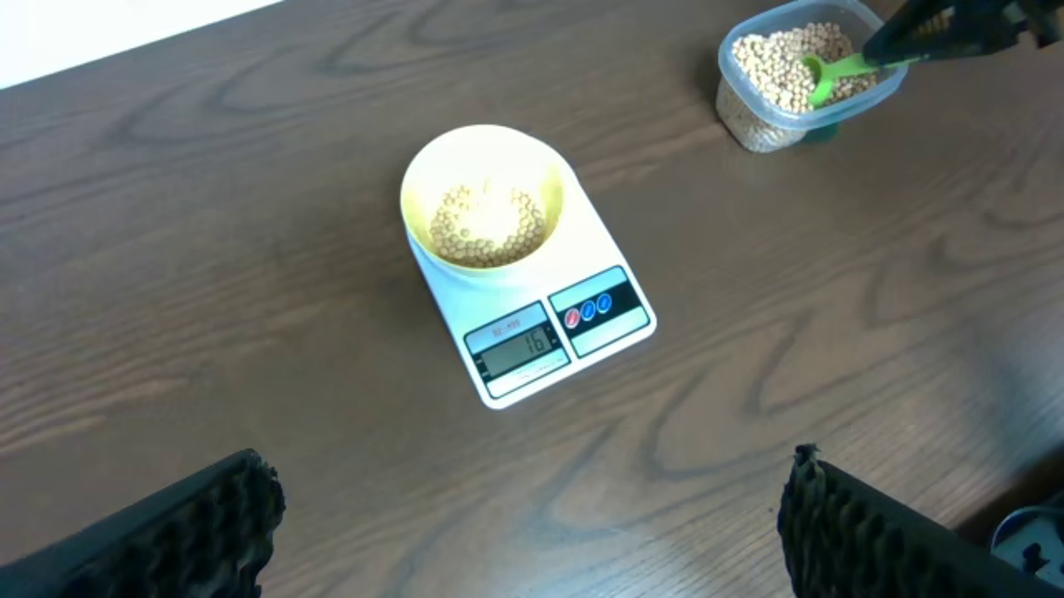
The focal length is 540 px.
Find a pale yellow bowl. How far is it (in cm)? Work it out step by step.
Position in the image: (482, 156)
Endpoints: (408, 170), (555, 229)
Size in the image = sqrt((555 - 408)^2 + (229 - 170)^2) = 158 px
True size: about 11.7 cm
Depth = focal length * true size / size in the image = 540 * 11.7 / 158 = 40.0 cm
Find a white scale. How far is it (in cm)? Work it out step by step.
Position in the image: (549, 313)
Endpoints: (454, 129), (575, 373)
Size in the image = sqrt((575 - 454)^2 + (373 - 129)^2) = 272 px
True size: about 20.6 cm
Depth = focal length * true size / size in the image = 540 * 20.6 / 272 = 40.9 cm
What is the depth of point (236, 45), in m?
0.529
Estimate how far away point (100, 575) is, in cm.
6.0
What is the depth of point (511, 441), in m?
0.408
